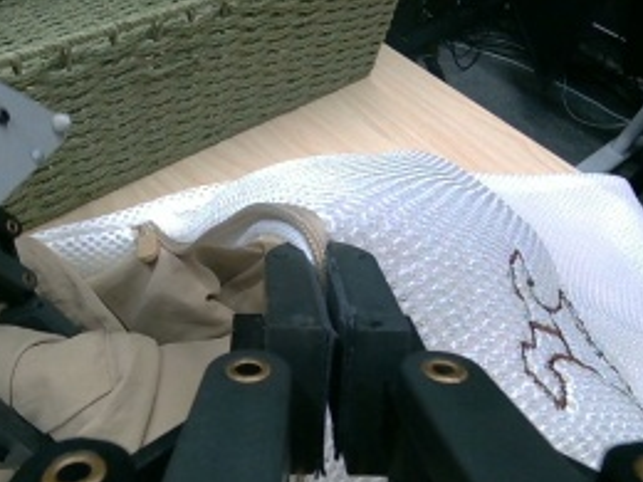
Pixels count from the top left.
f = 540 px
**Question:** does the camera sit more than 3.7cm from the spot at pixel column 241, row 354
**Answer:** Yes.

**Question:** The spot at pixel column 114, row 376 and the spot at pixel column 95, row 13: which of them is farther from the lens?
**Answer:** The spot at pixel column 95, row 13.

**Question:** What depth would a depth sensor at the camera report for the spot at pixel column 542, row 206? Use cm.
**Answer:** About 41.9cm.

